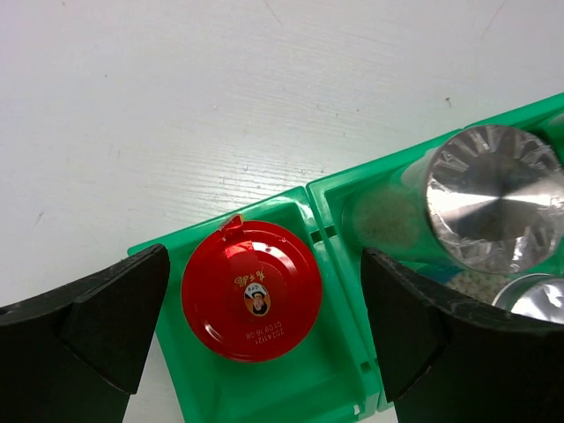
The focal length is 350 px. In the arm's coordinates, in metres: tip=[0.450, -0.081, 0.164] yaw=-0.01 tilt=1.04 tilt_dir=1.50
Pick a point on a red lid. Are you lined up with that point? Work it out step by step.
Red lid: at (251, 289)
Going straight down, the gripper lands at: (261, 254)
Gap right in the picture ≈ -0.004 m
Gap up in the picture ≈ -0.016 m
Picture right, in the arm's axes = (cos(yaw), sin(yaw)) = (cos(-0.01), sin(-0.01)) = (1.000, -0.010)
Picture up, in the arm's axes = (-sin(yaw), cos(yaw)) = (0.010, 1.000)
Move = gap right × picture right + gap up × picture up = -0.004 × (1.000, -0.010) + (-0.016) × (0.010, 1.000) = (-0.004, -0.016) m
Target = tip + move = (0.450, -0.081) + (-0.004, -0.016) = (0.446, -0.097) m
Length of the move = √((-0.004)² + (-0.016)²) = 0.016 m
Lined up (within 0.02 m)? 0.016 < 0.02, so yes
